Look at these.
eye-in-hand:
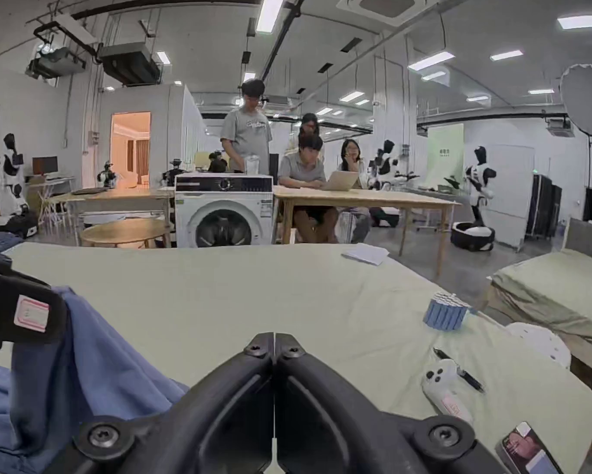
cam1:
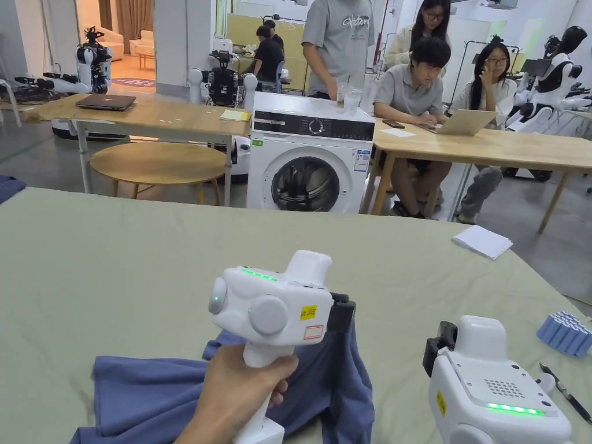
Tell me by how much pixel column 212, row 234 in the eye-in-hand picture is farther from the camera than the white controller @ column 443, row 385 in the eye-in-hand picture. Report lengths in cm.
I'd say 116 cm.
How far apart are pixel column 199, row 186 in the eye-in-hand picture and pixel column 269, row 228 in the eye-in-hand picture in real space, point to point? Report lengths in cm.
Close to 50 cm.
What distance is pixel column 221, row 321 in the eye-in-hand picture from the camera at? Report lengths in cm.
Maybe 49 cm.
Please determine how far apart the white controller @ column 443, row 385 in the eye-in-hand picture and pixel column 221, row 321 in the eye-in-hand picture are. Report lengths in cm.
About 43 cm, straight-line.
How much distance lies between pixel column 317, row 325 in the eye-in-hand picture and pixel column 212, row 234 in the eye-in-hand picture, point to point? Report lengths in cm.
Around 112 cm.
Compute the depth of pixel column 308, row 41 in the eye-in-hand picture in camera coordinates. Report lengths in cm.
It's roughly 620 cm from the lens.
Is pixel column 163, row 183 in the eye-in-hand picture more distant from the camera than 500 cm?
Nope
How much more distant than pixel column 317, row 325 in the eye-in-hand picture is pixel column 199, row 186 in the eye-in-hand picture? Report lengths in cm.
About 80 cm.
